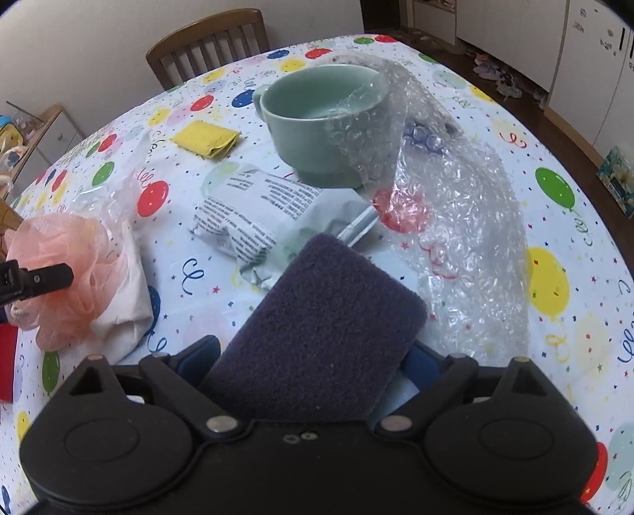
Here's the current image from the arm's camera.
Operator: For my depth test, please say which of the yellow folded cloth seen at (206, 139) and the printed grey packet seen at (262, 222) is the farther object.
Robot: The yellow folded cloth.
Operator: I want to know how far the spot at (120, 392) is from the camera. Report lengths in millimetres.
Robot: Close to 62 mm.
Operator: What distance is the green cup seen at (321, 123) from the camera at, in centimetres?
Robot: I'd say 15.2 cm.
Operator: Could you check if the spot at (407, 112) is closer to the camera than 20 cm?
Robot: yep
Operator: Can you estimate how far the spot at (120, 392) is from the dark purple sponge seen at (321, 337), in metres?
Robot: About 0.076 m, straight-line.
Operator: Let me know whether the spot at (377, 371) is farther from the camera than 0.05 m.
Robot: yep
